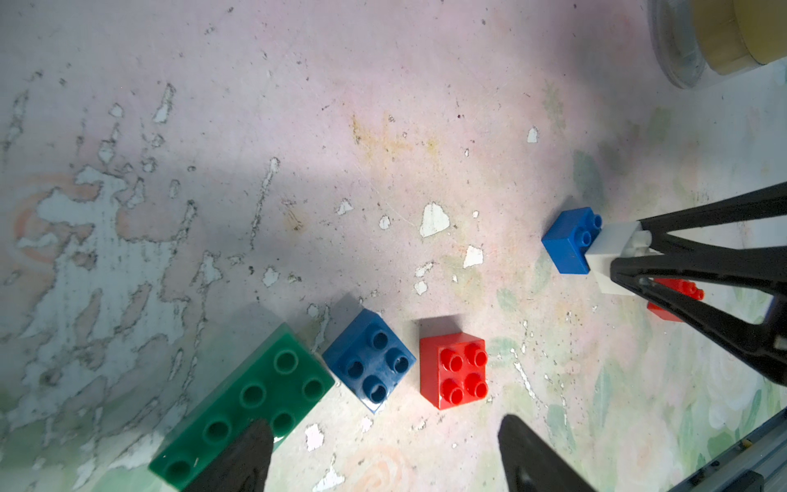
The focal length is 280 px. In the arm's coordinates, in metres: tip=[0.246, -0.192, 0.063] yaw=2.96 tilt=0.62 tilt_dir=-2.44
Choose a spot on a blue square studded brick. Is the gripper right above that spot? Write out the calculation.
Blue square studded brick: pixel (367, 357)
Where the gripper would land: (357, 385)
Error right in the image ≈ 0.004 m
Error up in the image ≈ 0.010 m
Image right, in the arm's axes = (cos(yaw), sin(yaw)) = (cos(2.96), sin(2.96)) = (-0.984, 0.181)
Image up, in the arm's axes = (-sin(yaw), cos(yaw)) = (-0.181, -0.984)
Move = error right × image right + error up × image up = 0.004 × (-0.984, 0.181) + 0.010 × (-0.181, -0.984) = (-0.006, -0.009) m
Target = tip + move = (0.246, -0.192) + (-0.006, -0.009) = (0.240, -0.201) m
Length of the move = √((-0.006)² + (-0.009)²) = 0.011 m
Lined up (within 0.02 m)? 0.011 < 0.02, so yes
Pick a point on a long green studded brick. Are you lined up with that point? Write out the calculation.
Long green studded brick: pixel (280, 381)
Where the gripper would land: (357, 385)
Error right in the image ≈ -0.033 m
Error up in the image ≈ 0.007 m
Image right, in the arm's axes = (cos(yaw), sin(yaw)) = (cos(2.96), sin(2.96)) = (-0.984, 0.181)
Image up, in the arm's axes = (-sin(yaw), cos(yaw)) = (-0.181, -0.984)
Move = error right × image right + error up × image up = -0.033 × (-0.984, 0.181) + 0.007 × (-0.181, -0.984) = (0.031, -0.013) m
Target = tip + move = (0.246, -0.192) + (0.031, -0.013) = (0.277, -0.205) m
Length of the move = √(0.031² + (-0.013)²) = 0.034 m
Lined up (within 0.02 m)? 0.034 ≥ 0.02, so no
